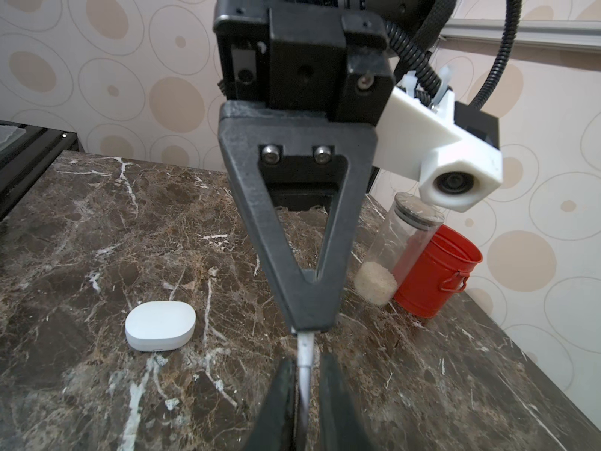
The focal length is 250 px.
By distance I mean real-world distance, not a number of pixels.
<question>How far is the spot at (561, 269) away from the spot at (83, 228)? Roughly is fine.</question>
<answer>I'd say 72 cm.</answer>
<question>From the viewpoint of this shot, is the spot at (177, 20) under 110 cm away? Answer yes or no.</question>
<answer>yes</answer>
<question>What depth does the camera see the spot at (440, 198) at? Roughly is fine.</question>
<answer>Looks like 14 cm.</answer>
